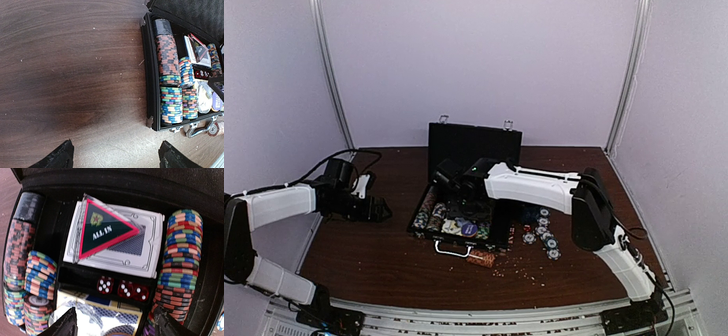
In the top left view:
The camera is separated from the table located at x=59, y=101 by 6 in.
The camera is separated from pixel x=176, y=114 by 6 in.
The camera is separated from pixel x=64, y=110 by 6 in.
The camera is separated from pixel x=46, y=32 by 6 in.
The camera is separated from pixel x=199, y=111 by 7 in.
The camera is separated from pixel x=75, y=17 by 7 in.
